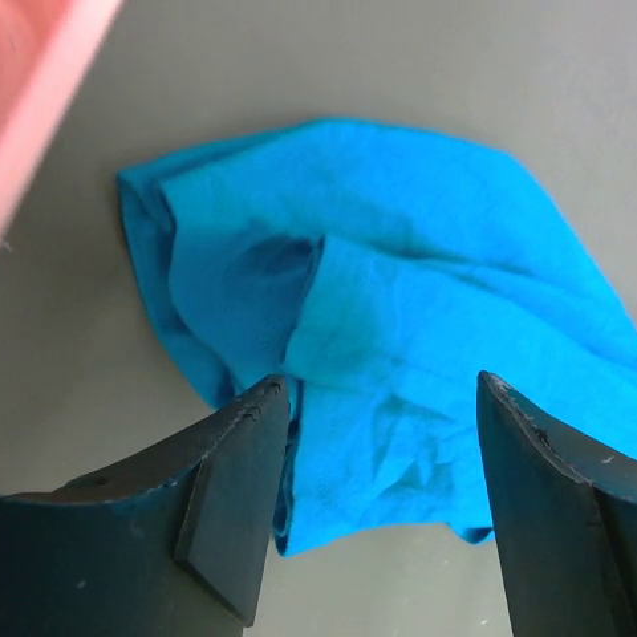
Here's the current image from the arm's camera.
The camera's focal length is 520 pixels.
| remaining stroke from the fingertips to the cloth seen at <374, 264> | 2.1 in. |
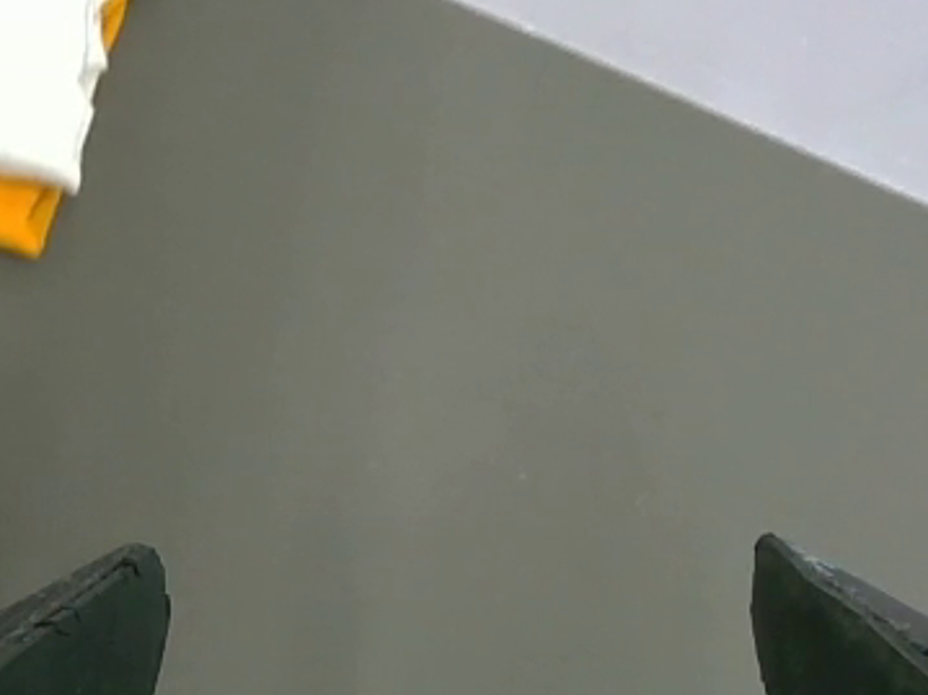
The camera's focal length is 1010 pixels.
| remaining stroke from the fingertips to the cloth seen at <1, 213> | 8.2 in. |
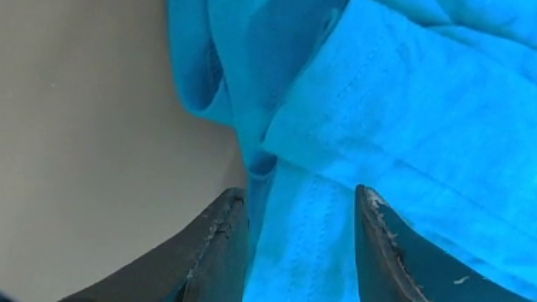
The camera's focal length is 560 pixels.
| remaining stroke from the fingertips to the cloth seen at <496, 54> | 2.2 in. |
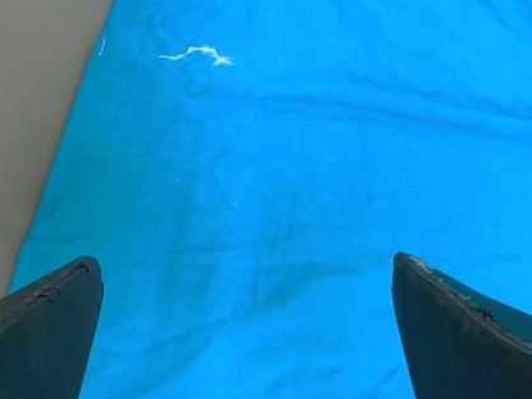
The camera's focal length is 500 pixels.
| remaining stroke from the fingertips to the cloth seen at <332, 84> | 5.8 in. |
